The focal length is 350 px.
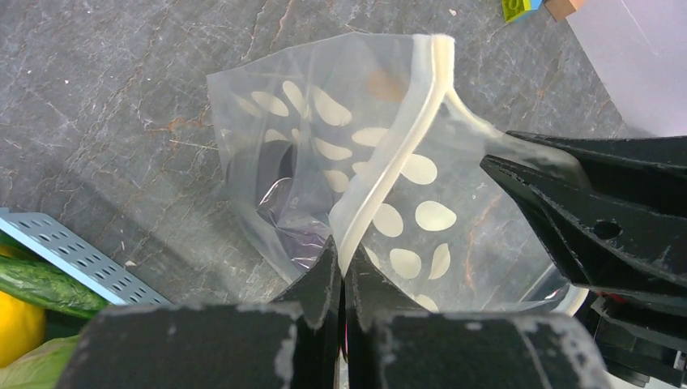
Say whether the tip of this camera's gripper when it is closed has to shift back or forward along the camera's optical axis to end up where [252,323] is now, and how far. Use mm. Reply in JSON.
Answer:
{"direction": "back", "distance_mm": 116}

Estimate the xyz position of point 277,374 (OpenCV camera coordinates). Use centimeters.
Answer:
(-0.6, 1.6, 3.0)

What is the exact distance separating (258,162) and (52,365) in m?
0.212

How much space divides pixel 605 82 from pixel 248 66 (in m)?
0.485

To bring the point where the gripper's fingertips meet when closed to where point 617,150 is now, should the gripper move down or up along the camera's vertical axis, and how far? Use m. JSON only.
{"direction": "up", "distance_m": 0.037}

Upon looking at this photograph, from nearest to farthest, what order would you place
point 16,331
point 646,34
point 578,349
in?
point 578,349 → point 16,331 → point 646,34

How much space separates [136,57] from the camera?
1.023ft

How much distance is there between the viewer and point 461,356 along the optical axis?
1.21 inches

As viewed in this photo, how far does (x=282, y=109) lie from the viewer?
333 millimetres

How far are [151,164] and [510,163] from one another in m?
0.297

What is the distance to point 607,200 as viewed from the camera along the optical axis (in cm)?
13.5

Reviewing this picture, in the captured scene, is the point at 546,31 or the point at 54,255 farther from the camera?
the point at 546,31

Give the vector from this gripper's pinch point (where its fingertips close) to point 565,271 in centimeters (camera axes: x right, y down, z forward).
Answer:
(11.2, 2.1, 2.8)

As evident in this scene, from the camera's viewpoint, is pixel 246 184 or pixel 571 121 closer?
pixel 246 184

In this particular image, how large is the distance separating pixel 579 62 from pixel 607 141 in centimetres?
41.4

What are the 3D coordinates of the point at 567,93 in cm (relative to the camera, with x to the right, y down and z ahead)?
(29.5, -13.7, 46.8)

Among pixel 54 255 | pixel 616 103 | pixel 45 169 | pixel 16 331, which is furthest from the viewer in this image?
pixel 616 103

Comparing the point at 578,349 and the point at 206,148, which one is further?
the point at 206,148

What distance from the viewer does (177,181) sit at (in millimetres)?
323

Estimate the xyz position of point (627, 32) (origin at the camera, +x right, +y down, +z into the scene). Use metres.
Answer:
(0.366, -0.215, 0.456)

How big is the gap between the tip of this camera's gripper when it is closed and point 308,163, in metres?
0.178

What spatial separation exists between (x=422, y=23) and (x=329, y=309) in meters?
0.403

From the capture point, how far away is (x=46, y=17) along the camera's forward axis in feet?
0.955

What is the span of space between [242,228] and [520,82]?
382 millimetres

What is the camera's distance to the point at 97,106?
0.303 meters

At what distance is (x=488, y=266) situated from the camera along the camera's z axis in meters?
0.431

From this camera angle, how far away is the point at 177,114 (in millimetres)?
322
